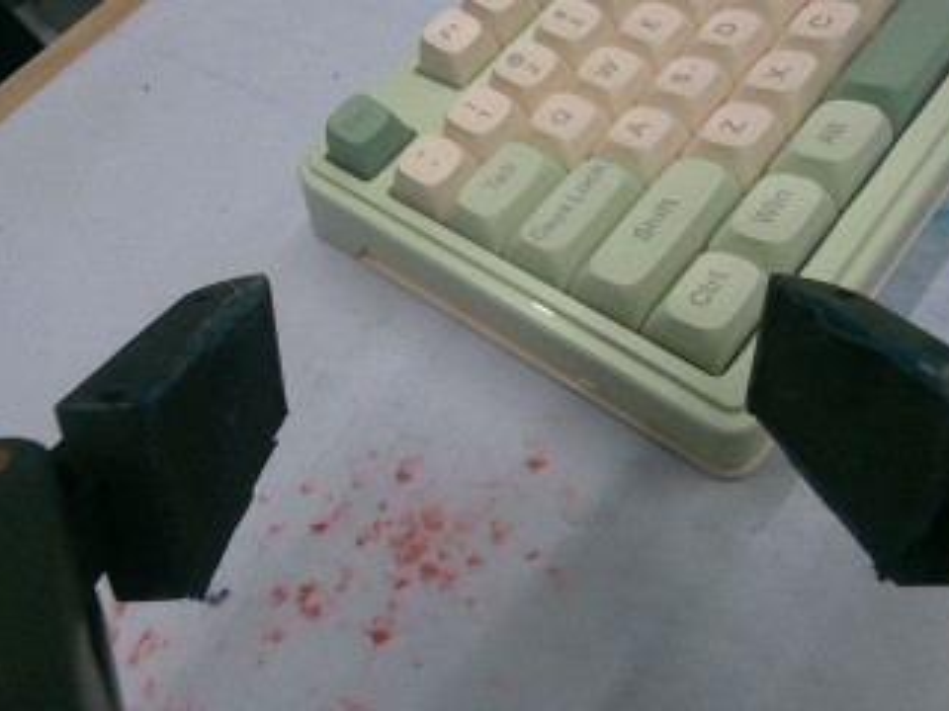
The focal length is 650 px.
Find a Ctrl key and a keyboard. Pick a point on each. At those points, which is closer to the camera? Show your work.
Ctrl key: pixel (704, 318), depth ~ 12.2 cm
Keyboard: pixel (606, 155), depth ~ 15.1 cm
Depths: 12.2 < 15.1
Closer: Ctrl key
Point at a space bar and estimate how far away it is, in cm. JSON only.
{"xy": [897, 72], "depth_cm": 13.8}
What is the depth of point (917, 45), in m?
0.14
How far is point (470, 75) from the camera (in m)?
0.18
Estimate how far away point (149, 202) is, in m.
0.25
